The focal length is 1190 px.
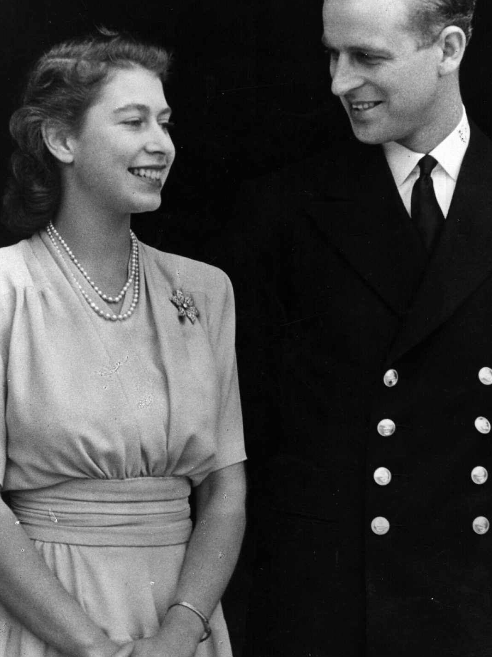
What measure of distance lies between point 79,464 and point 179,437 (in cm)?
22

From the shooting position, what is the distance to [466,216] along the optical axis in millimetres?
2686

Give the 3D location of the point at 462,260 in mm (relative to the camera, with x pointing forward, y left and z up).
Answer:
(2662, -485, 152)

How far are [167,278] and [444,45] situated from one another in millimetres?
821

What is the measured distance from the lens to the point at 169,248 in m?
2.89

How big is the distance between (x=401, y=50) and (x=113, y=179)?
0.70m

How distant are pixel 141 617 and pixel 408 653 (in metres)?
0.62

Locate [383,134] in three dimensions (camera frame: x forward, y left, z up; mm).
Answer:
(2719, -313, 442)

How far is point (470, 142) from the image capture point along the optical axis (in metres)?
2.75

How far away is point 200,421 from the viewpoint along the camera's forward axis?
254cm

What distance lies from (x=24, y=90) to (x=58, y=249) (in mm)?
409

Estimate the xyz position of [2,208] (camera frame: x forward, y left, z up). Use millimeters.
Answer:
(2800, 571, 281)

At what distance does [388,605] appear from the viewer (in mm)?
2647

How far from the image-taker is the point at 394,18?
8.63ft

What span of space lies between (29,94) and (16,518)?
93 centimetres

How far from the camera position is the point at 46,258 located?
2524 millimetres

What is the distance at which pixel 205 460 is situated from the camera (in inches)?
101

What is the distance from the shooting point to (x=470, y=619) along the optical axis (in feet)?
8.78
